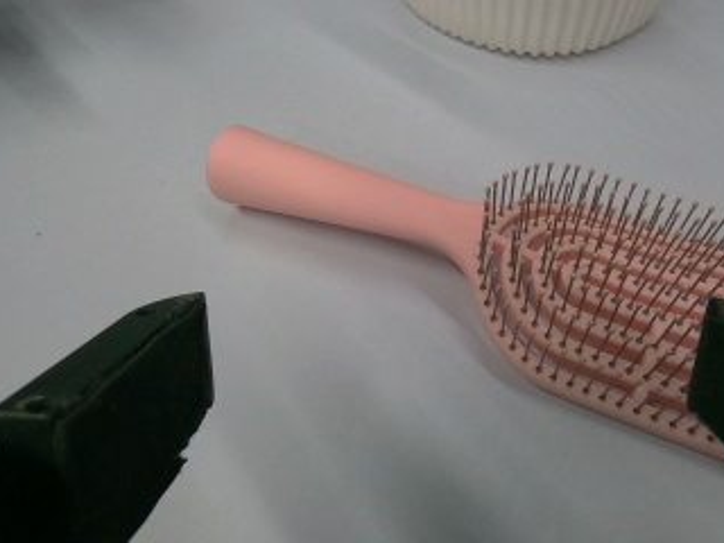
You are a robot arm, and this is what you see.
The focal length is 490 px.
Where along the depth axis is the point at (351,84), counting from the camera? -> 24.4 cm
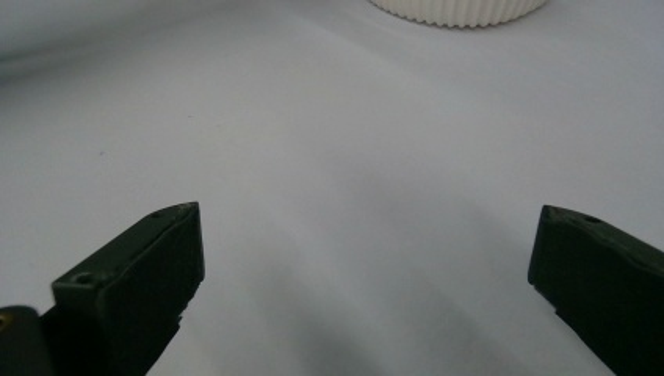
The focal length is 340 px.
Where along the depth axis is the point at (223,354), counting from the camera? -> 12.1 cm
